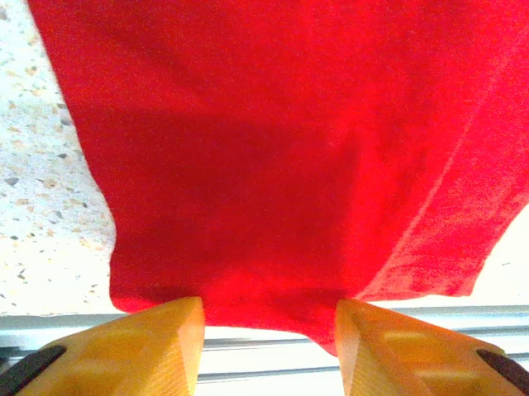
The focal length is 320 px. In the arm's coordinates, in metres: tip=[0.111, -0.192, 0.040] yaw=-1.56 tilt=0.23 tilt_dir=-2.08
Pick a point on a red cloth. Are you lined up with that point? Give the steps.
Red cloth: pixel (294, 157)
Going straight down, the gripper lands at: (255, 258)
Offset right in the image: about 0.013 m
Offset up in the image: about 0.037 m
Image right, in the arm's axes = (cos(yaw), sin(yaw)) = (cos(-1.56), sin(-1.56)) = (0.011, -1.000)
Image up, in the arm's axes = (-sin(yaw), cos(yaw)) = (1.000, 0.011)
Move = offset right * image right + offset up * image up = 0.013 * (0.011, -1.000) + 0.037 * (1.000, 0.011) = (0.037, -0.013) m
Target = tip + move = (0.111, -0.192) + (0.037, -0.013) = (0.148, -0.205) m
Length of the move = sqrt(0.037^2 + (-0.013)^2) = 0.039 m
Lined up (within 0.02 m)? 0.039 >= 0.02, so no
